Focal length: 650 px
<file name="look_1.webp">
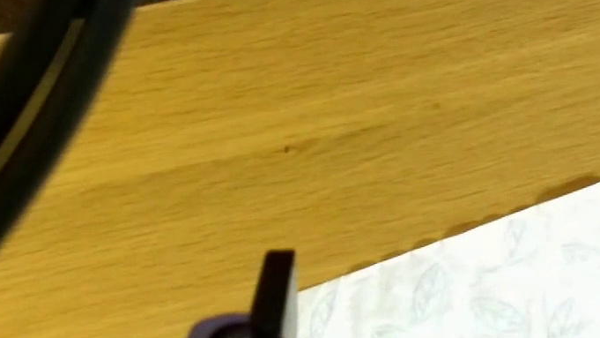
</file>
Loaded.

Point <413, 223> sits 0.420 m from the camera.
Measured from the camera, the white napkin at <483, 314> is 0.421 m away.
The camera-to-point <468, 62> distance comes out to 0.416 m.
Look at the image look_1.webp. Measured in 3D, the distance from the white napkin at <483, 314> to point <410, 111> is 0.144 m.
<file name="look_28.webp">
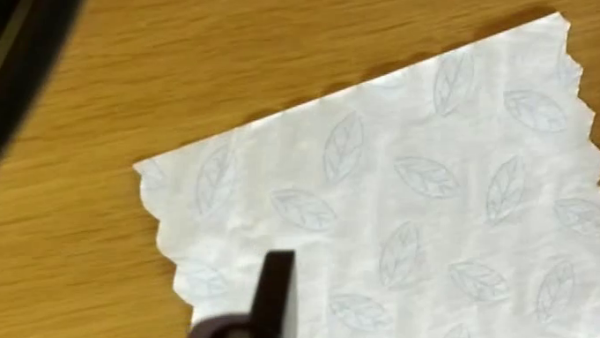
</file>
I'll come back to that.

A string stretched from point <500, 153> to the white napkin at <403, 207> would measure 0.062 m.
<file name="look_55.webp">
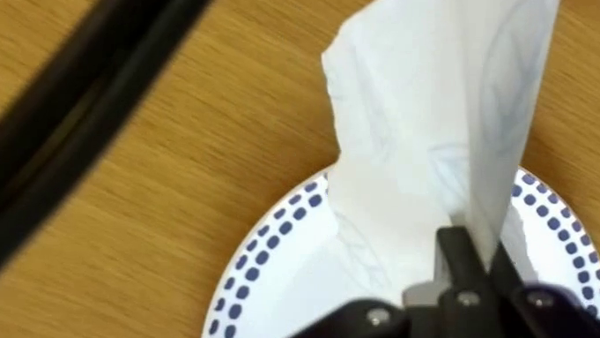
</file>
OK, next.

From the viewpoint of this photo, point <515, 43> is 0.143 m away.
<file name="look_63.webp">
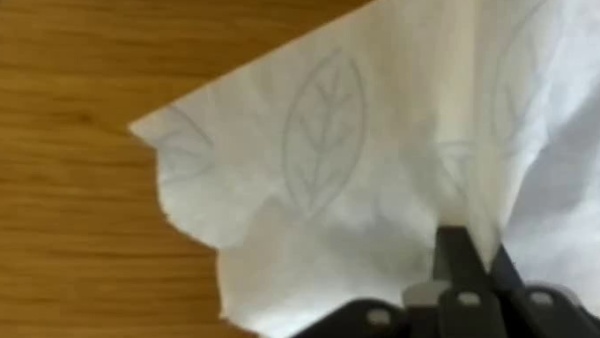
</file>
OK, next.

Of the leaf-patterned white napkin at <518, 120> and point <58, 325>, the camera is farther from point <58, 325>.
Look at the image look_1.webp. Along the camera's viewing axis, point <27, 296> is 0.426 m out.
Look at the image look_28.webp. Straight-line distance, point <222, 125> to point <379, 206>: 0.095 m.
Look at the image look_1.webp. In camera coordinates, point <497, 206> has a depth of 0.418 m.
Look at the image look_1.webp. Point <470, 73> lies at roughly 0.416 m from the camera.
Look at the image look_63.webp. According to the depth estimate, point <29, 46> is 0.165 m from the camera.
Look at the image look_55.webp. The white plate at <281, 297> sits 0.375 m from the camera.
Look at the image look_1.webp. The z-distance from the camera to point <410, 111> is 0.417 m.
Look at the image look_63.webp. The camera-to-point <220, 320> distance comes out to 0.175 m.
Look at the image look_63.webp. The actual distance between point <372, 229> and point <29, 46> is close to 0.096 m.
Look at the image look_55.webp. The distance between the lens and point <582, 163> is 0.410 m.
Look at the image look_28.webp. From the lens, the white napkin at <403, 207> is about 0.356 m away.
